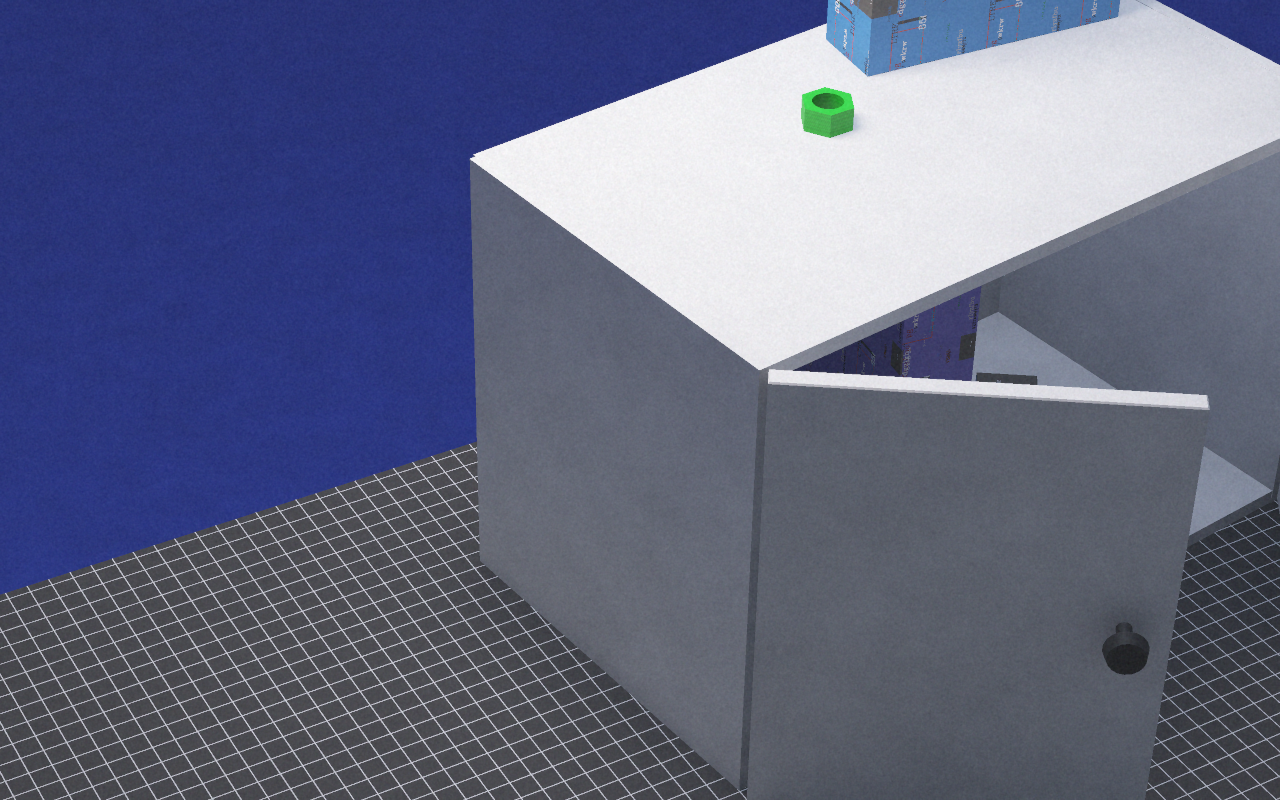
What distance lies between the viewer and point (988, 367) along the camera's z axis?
2.141 metres

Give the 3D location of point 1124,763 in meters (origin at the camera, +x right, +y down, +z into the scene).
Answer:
(0.300, 0.225, 1.720)

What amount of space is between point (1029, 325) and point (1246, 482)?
235mm

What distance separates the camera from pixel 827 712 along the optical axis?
1.716m

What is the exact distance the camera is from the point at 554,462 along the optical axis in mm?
1819

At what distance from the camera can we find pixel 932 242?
1.695 m

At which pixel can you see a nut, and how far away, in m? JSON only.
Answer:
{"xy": [827, 112], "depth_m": 1.787}

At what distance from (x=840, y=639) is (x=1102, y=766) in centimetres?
19.0

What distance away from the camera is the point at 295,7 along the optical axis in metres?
4.551

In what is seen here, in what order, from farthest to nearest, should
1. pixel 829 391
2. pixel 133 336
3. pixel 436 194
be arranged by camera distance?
1. pixel 436 194
2. pixel 133 336
3. pixel 829 391

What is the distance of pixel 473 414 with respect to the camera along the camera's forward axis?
364.7cm

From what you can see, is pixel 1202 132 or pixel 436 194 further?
pixel 436 194

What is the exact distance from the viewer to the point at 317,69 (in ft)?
14.388

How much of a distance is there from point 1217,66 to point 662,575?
0.519m

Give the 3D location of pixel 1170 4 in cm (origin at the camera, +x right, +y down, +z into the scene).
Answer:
(87.9, -65.5, 460.3)

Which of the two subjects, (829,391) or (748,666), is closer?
(829,391)

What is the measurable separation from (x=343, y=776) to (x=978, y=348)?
0.655 meters

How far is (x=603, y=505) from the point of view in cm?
178.6
